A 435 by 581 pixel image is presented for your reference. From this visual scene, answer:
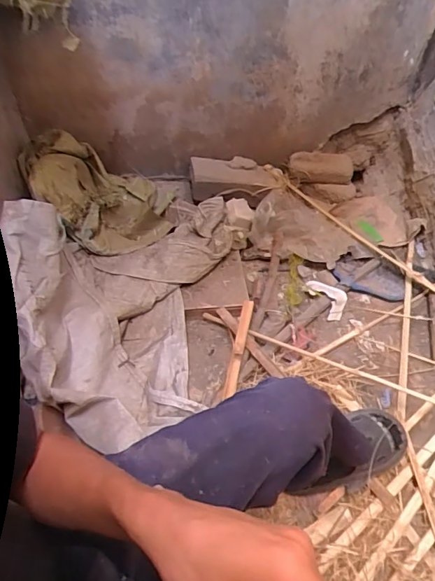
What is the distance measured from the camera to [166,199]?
4.747 feet

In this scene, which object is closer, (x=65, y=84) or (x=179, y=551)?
(x=179, y=551)

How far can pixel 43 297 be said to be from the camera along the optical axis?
1.012m

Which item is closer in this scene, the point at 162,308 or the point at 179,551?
the point at 179,551

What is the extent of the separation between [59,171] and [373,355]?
40.07 inches

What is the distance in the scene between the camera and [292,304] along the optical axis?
1.287m

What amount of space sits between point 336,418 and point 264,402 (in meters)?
0.180

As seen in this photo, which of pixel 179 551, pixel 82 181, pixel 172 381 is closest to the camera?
pixel 179 551

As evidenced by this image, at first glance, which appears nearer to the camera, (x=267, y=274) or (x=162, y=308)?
(x=162, y=308)

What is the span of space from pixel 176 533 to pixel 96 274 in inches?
40.40

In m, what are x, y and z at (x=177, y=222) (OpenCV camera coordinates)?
(-0.124, -0.212, 1.427)

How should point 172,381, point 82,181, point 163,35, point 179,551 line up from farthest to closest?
1. point 82,181
2. point 163,35
3. point 172,381
4. point 179,551

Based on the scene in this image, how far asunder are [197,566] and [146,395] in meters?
0.812

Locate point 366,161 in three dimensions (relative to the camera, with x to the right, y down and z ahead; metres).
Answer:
(0.526, -0.457, 1.606)

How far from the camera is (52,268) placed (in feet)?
3.493

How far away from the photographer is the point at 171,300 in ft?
4.077

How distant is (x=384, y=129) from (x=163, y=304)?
3.076 feet

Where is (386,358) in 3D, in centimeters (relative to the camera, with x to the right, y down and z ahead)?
(44.1, 17.8, 118.5)

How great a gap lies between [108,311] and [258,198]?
0.605m

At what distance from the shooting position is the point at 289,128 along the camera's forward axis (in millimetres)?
1476

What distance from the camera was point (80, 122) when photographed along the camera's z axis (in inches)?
56.30

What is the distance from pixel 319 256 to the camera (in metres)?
1.350

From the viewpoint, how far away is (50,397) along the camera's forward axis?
0.965m
